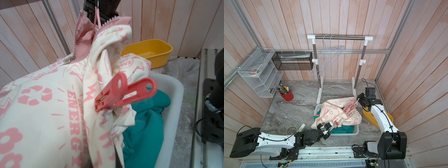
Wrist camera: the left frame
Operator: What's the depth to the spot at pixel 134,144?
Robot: Around 12.5 cm.
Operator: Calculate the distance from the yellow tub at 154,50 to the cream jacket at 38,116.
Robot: Roughly 53.2 cm in a straight line.
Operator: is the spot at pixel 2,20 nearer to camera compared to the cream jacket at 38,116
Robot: no
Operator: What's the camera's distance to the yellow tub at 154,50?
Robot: It's 49.3 cm away.
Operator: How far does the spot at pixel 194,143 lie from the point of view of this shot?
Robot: The camera is 21.9 cm from the spot at pixel 194,143.
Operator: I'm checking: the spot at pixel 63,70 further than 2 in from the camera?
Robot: yes
